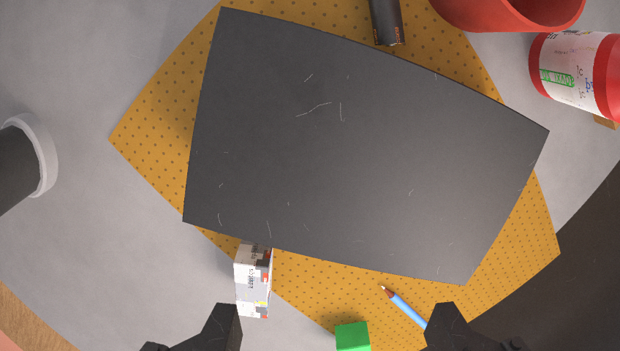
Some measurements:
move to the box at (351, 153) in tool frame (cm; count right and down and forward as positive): 1.1, -3.4, 7.5
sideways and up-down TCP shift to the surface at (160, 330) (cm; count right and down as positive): -20.6, 23.3
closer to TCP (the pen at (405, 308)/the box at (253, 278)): box
